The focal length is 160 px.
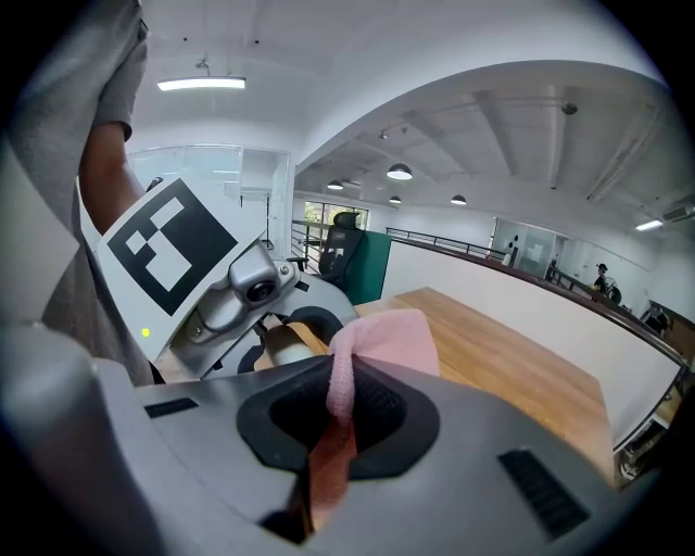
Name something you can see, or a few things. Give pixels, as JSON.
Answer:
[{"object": "cloth", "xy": [387, 340]}]

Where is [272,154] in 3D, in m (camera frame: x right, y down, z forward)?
(-1.516, -2.412, 2.680)

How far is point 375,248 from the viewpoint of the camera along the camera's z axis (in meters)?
1.320

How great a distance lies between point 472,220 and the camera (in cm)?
455.1

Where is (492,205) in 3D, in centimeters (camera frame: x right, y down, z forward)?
(459.7, -220.1, 396.9)

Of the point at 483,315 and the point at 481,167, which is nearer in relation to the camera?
the point at 483,315

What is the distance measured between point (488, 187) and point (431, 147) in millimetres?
2363

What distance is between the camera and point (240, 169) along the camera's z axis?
239.0 cm

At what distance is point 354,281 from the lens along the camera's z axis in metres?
1.550

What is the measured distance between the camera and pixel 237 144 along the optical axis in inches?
84.02

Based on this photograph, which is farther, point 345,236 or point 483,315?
point 345,236

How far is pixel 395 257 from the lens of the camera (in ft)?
3.647

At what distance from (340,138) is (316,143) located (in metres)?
0.638

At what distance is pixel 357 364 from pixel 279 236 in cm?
390.6

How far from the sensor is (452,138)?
282.9 cm

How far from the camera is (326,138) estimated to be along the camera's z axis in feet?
6.183

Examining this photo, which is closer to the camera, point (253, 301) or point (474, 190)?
point (253, 301)

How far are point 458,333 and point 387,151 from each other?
207.56 inches
